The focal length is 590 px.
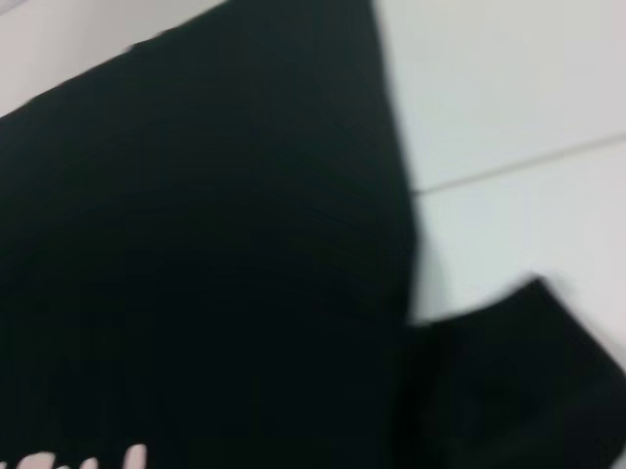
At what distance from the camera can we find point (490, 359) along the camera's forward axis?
10.87 inches

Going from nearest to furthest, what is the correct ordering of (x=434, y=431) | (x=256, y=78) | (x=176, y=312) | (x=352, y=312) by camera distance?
(x=434, y=431) < (x=352, y=312) < (x=176, y=312) < (x=256, y=78)

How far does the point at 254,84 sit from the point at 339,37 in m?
0.081

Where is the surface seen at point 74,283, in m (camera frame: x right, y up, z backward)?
(-0.193, -0.038, -0.471)

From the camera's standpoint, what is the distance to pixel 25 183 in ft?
1.984

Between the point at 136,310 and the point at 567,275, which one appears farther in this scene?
the point at 136,310

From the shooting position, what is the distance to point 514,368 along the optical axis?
267 mm

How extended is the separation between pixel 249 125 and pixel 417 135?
153 mm

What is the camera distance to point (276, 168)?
43.1cm

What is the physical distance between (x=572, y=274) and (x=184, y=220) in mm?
279

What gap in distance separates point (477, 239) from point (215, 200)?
208 mm

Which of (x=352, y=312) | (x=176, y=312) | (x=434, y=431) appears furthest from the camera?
(x=176, y=312)

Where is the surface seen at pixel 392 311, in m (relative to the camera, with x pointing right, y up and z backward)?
(0.039, -0.040, -0.316)

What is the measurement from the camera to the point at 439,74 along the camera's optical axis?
1.324 feet

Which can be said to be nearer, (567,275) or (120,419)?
(567,275)

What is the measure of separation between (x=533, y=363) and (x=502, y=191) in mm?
103

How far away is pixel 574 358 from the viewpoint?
257 millimetres

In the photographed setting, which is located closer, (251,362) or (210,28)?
(251,362)

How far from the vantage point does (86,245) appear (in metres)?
0.493

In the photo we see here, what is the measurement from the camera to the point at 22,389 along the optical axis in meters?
0.429

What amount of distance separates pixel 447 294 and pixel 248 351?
0.399ft

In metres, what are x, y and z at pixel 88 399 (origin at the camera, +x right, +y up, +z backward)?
(-0.151, -0.107, -0.392)

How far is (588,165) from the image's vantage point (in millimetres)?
310
